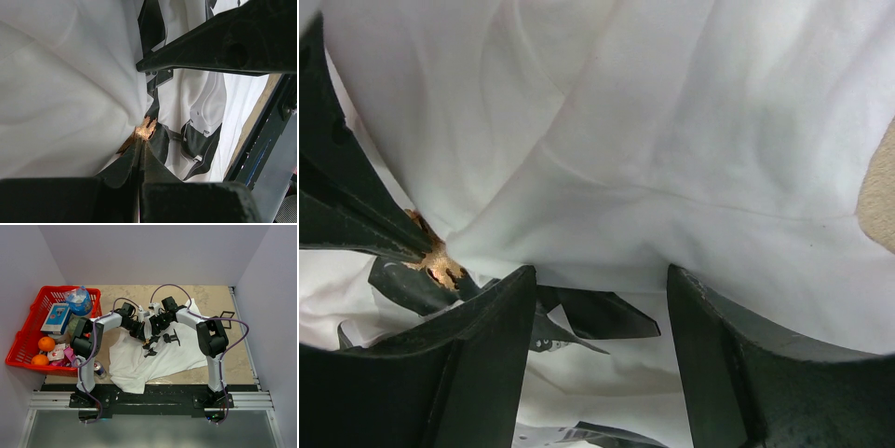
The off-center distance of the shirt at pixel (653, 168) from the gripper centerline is 1.8 centimeters right.
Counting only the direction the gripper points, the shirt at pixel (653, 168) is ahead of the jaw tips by 1.2 centimeters.
